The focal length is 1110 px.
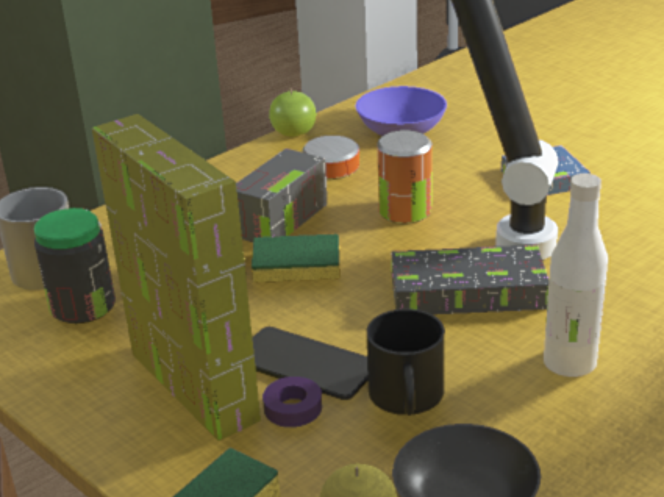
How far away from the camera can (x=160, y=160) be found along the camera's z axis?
1.082 meters

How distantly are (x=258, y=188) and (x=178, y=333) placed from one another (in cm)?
37.9

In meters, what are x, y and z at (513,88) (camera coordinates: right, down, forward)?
(0.219, -0.193, 1.342)

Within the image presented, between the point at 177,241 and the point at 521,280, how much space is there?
0.463 metres

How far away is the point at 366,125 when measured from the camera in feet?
5.942

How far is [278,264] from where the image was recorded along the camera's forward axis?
4.627 feet

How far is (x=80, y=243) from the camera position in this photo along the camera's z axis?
1309 mm

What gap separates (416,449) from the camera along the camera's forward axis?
110.5 centimetres

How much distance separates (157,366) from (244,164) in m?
0.537

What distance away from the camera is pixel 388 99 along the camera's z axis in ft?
5.990

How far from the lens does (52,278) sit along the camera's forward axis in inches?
52.30

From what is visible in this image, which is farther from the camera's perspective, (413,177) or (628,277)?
(413,177)

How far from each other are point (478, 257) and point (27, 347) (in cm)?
55.7

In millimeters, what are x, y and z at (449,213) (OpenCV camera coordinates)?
(164, -49, 1555)

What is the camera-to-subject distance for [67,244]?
1303 millimetres

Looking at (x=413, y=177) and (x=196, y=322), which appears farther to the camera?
(x=413, y=177)
